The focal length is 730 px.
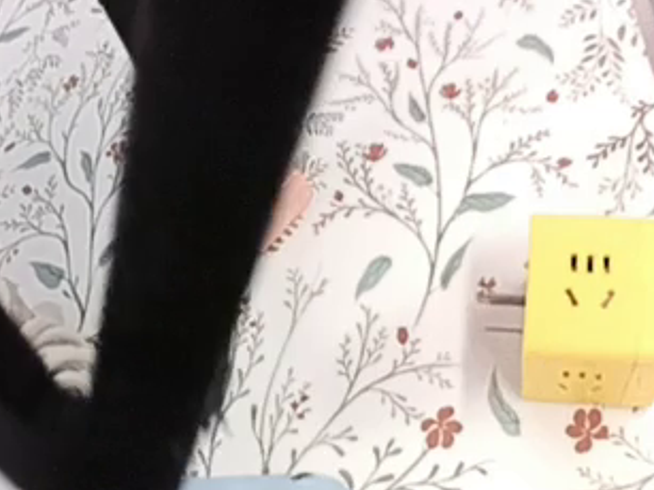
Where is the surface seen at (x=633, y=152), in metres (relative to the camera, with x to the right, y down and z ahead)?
(0.157, -0.048, 0.350)

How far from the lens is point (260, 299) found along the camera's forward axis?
0.361m

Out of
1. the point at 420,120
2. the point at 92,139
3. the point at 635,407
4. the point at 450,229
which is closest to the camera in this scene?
the point at 635,407

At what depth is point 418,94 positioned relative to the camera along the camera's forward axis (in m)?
0.401

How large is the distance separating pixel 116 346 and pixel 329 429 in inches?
10.98

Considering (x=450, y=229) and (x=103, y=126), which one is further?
(x=103, y=126)

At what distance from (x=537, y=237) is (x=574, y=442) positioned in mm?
89

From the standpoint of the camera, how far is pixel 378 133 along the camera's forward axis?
0.395 meters

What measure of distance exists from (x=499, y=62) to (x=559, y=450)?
21.7cm

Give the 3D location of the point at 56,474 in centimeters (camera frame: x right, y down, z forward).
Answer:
(-2.4, 2.1, 6.0)

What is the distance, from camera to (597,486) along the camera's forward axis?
277mm

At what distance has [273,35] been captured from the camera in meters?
0.036

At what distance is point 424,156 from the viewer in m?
0.380

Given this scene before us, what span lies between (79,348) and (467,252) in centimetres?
20.9

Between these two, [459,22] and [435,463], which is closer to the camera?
[435,463]

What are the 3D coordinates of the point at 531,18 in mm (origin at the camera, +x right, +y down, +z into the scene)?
(124, -134, 411)

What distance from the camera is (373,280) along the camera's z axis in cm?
35.1

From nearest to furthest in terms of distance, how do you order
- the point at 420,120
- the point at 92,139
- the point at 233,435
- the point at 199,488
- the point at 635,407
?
1. the point at 199,488
2. the point at 635,407
3. the point at 233,435
4. the point at 420,120
5. the point at 92,139

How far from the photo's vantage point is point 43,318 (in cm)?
39.1

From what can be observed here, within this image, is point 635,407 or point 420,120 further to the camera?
point 420,120

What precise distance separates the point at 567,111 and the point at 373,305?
14.9 cm

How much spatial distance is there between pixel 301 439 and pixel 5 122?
0.334 meters

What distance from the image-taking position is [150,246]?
45mm
